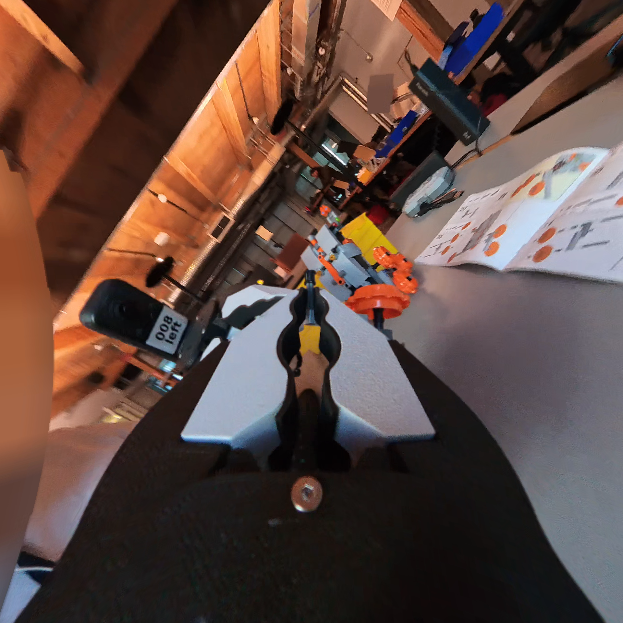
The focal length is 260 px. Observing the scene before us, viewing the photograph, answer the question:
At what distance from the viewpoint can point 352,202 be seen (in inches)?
184.70

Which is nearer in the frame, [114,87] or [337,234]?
[337,234]

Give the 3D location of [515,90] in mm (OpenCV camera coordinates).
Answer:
(1775, -1922, 2275)

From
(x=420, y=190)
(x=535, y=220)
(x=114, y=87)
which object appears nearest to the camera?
(x=535, y=220)

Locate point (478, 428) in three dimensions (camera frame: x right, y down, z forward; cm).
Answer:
(4.2, 2.9, 6.6)

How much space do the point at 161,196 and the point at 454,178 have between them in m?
5.224

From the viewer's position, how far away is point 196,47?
7.717 ft

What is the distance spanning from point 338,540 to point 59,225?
406.3cm

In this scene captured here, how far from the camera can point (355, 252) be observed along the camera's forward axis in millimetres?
383

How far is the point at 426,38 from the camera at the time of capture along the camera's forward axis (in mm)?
2598

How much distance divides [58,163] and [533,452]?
3.583 meters

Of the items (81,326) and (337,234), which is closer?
(337,234)

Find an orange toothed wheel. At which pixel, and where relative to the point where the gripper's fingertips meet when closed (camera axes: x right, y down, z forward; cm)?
(376, 299), offset (3.7, 0.7, -0.9)

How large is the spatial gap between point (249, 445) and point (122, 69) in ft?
11.585

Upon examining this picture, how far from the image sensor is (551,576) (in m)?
0.043

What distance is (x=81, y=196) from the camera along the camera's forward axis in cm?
288.3

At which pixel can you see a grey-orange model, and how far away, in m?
(350, 260), 0.368 m

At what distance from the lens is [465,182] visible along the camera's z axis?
1.468 feet

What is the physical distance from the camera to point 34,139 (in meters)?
2.334
